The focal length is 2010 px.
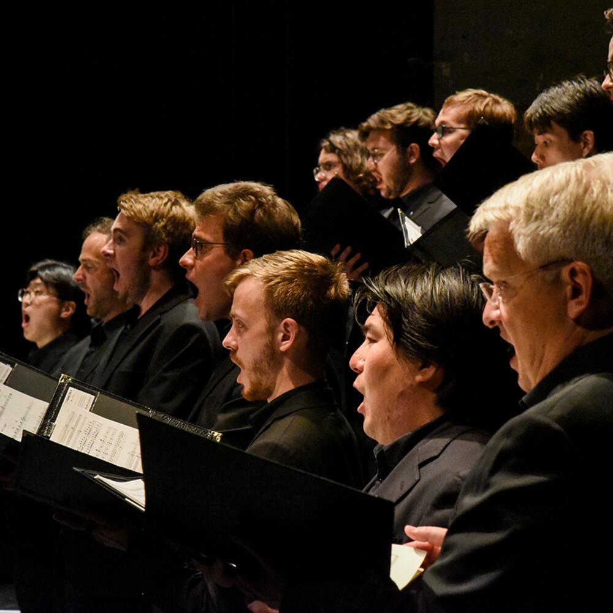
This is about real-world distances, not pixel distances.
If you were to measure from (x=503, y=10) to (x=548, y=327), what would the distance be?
582cm

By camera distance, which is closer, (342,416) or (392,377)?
(392,377)

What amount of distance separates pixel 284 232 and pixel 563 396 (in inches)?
150

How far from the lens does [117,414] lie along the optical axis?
4875mm

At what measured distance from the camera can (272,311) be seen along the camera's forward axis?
4941 mm

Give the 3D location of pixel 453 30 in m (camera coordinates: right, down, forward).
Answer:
(0.64, -1.20, 8.71)

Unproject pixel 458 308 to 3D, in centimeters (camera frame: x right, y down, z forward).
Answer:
(30, 0, 398)

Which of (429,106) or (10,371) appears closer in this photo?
(10,371)

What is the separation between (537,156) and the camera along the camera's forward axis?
615 centimetres

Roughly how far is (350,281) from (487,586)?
12.5 feet

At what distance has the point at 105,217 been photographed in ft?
35.0

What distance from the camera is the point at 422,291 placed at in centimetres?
403

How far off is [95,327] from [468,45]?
2030mm

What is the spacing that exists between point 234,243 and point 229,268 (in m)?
0.09

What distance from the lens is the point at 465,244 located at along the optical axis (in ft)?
17.5

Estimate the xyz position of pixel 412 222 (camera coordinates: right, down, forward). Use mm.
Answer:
(365, -287, 6891)

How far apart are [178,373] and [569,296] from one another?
3538mm

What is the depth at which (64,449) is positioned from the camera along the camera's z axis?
4527 mm

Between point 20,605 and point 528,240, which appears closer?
point 528,240

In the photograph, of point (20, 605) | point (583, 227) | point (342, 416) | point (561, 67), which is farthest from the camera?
point (561, 67)

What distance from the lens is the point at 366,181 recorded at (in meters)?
8.64

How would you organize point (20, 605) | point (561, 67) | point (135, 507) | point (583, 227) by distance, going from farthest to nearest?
point (561, 67) → point (20, 605) → point (135, 507) → point (583, 227)

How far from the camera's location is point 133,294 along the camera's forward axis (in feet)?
23.9
